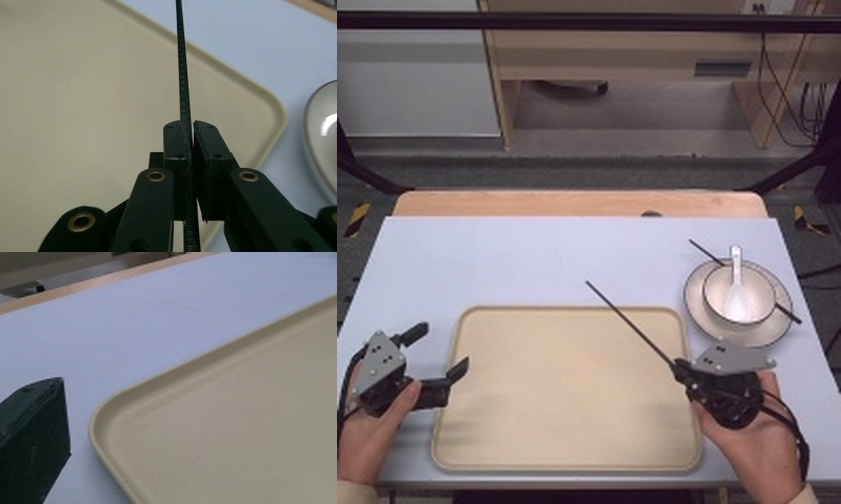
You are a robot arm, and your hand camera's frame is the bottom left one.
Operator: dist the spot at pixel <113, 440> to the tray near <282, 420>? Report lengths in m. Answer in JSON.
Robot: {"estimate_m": 0.103}
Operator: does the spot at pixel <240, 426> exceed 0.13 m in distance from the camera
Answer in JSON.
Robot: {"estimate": true}
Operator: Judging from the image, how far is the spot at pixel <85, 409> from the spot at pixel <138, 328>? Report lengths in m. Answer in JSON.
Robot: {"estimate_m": 0.119}
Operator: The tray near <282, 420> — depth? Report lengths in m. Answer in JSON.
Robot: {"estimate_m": 0.207}
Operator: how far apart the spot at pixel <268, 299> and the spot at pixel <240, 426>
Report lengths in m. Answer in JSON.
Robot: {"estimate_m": 0.201}
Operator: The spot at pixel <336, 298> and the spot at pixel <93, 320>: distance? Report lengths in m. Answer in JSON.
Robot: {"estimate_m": 0.242}
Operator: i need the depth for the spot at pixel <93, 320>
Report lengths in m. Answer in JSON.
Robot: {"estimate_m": 0.347}
